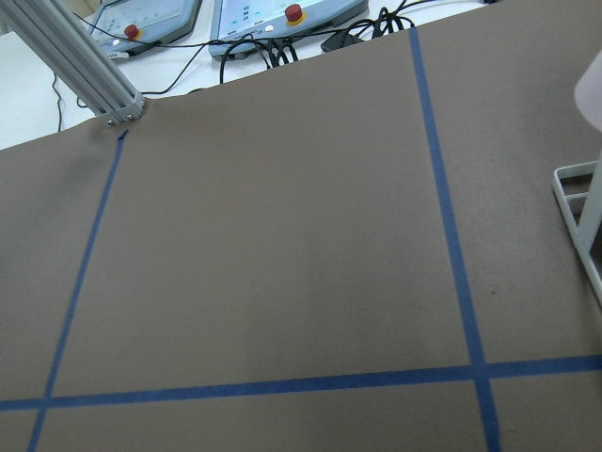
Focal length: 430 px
Which lies at a shorter distance from the camera: point (129,340) or point (394,283)? Tell me briefly.
Point (394,283) is the nearer one.
Which lies at a shorter distance from the camera: point (234,406) or point (134,162)? Tell me briefly.
Point (234,406) is the nearer one.
Which lies at a shorter distance from the camera: point (381,76) or point (299,281)? Tell me briefly.
Point (299,281) is the nearer one.
